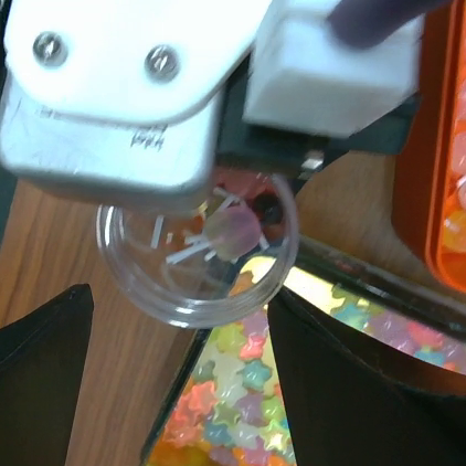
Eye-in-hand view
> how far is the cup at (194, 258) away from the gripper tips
roughly 38 mm
